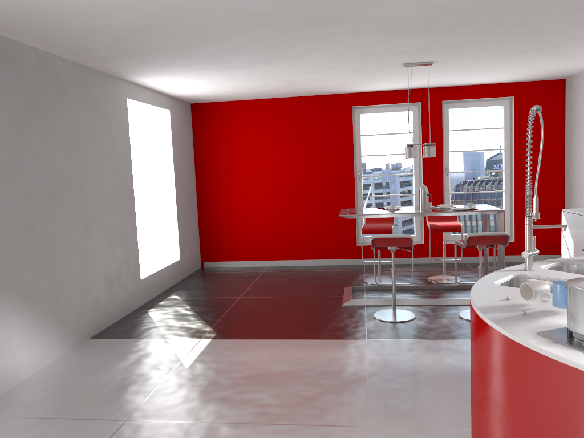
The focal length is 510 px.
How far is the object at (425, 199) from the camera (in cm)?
565.0
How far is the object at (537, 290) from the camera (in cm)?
221.1
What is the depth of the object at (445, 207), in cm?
562.4
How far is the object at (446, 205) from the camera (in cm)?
590.1
